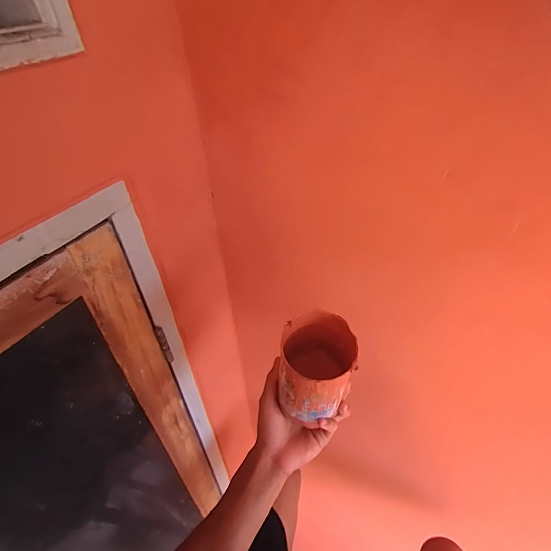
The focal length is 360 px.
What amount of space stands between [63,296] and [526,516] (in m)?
1.11

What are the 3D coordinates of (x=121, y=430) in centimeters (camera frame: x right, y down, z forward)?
(-25.3, 25.4, 58.8)

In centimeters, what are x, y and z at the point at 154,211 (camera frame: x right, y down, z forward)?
(-16.9, -8.9, 50.2)

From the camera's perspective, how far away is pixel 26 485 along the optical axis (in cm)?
46.9

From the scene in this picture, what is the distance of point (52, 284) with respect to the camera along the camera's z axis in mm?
389

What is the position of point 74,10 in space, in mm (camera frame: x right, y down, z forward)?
(-183, -241, 327)

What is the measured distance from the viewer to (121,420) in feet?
1.90

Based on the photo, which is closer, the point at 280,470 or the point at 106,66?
the point at 106,66

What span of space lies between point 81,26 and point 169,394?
1.787 ft

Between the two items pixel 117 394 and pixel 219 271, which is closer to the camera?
pixel 117 394

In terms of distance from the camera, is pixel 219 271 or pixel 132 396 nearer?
pixel 132 396

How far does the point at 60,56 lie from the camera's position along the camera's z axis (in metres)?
0.33

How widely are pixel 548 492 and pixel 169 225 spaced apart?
1034 mm

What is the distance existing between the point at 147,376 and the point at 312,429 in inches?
10.98

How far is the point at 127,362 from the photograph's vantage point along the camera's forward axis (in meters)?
0.54

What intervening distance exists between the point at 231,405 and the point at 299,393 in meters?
0.56

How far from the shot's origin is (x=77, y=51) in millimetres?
340

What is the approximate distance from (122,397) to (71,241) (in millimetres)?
281

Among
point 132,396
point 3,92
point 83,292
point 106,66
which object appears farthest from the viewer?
point 132,396

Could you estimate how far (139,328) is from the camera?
1.720 feet

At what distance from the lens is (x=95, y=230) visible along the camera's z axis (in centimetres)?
41.5

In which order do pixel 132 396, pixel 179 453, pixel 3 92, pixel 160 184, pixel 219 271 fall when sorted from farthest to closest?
1. pixel 179 453
2. pixel 219 271
3. pixel 132 396
4. pixel 160 184
5. pixel 3 92

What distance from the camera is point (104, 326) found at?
0.48m
